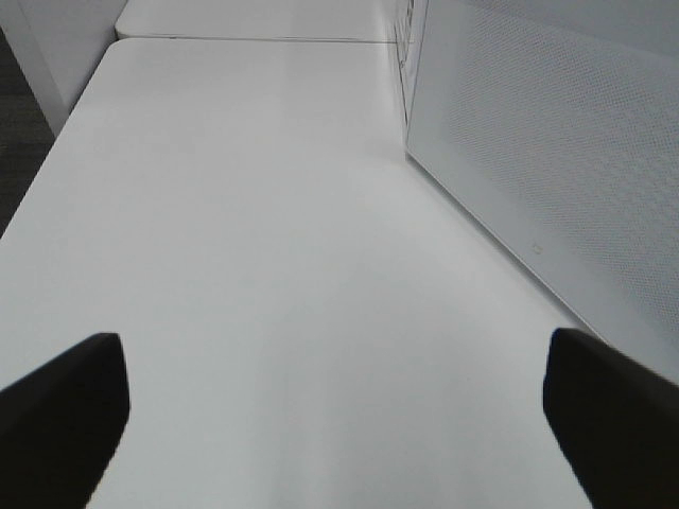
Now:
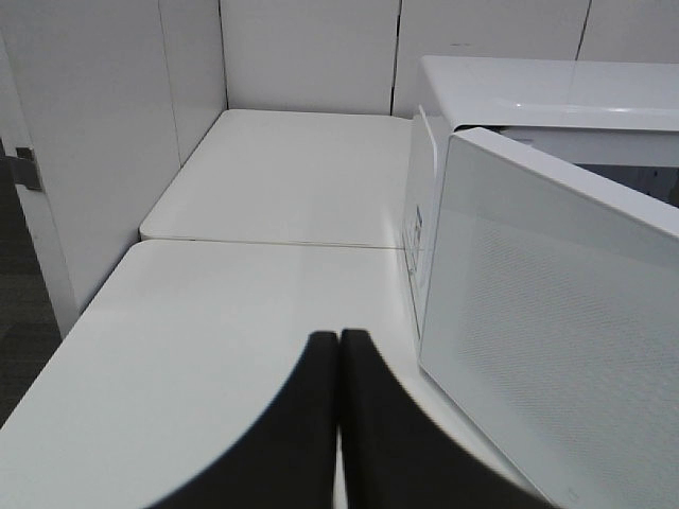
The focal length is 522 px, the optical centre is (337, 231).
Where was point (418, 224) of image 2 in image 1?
[410, 6]
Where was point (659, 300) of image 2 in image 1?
[640, 51]
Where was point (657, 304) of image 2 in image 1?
[637, 56]
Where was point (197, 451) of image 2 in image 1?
[200, 227]
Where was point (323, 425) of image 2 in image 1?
on the gripper
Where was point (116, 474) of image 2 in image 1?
[128, 246]
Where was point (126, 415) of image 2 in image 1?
[130, 199]
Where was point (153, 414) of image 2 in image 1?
[155, 198]
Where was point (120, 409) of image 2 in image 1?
[123, 195]
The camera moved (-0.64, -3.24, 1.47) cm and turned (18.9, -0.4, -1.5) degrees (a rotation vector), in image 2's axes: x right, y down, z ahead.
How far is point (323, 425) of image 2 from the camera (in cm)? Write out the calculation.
Same point in image 1: it moves with the camera, so can't triangulate
Depth by eye ≈ 7.9 cm
